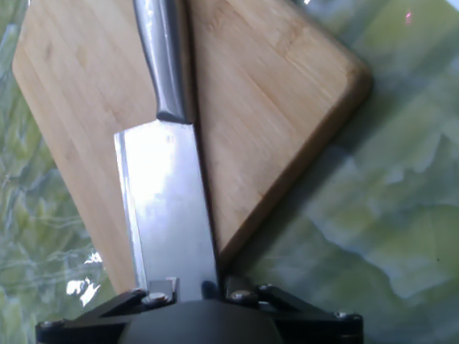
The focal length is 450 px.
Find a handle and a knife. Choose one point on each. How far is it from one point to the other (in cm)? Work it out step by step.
Handle: pixel (159, 3), depth ≈ 26.1 cm
Knife: pixel (157, 146), depth ≈ 24.8 cm
Difference across the image ≈ 8.3 cm
Depth difference = 26.1 − 24.8 = 1.3 cm
Straight-line distance = √(difference across the image² + depth difference²) = √(8.3² + 1.3²) = 8.4 cm
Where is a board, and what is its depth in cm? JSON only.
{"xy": [285, 82], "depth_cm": 22.0}
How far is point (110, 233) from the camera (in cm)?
34.1
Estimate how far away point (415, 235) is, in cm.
19.2
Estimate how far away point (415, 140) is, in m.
0.192
